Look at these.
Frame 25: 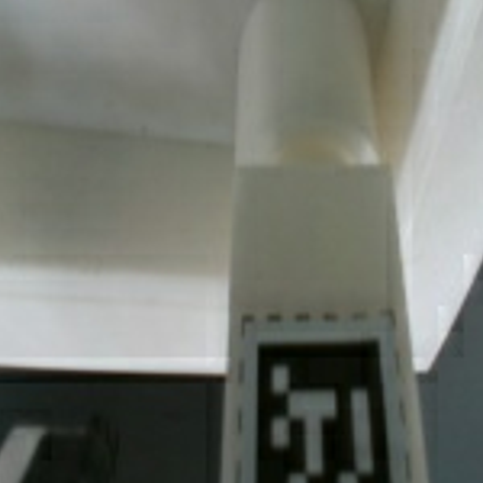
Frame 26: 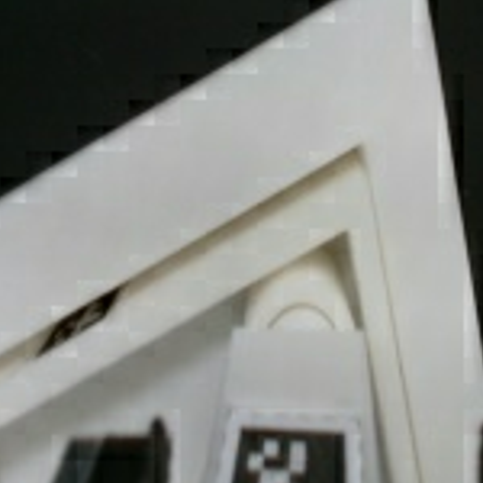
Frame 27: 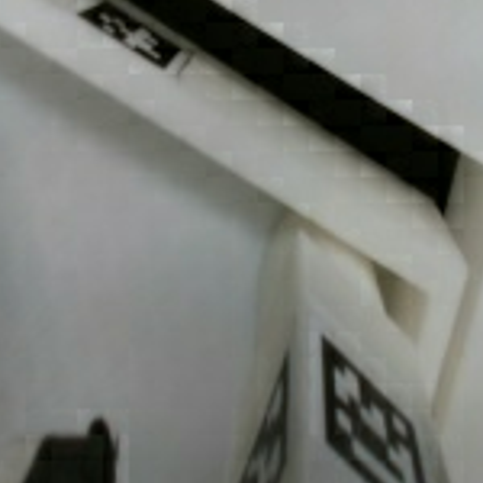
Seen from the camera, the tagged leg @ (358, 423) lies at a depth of 8.0 centimetres.
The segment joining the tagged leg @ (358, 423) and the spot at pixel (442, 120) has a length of 4.6 centimetres.
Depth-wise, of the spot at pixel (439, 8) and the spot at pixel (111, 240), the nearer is the spot at pixel (439, 8).
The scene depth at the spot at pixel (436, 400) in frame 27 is 12.0 centimetres.
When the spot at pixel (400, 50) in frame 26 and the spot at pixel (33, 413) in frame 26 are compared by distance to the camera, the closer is the spot at pixel (400, 50) in frame 26.
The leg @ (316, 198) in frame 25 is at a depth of 9.6 centimetres.
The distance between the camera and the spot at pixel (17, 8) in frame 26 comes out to 15.3 centimetres.
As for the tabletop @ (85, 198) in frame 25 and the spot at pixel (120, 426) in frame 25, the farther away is the spot at pixel (120, 426) in frame 25.
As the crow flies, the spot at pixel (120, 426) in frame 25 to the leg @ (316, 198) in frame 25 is 15.8 centimetres.
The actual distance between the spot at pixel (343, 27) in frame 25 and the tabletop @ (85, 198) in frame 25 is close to 7.0 centimetres.
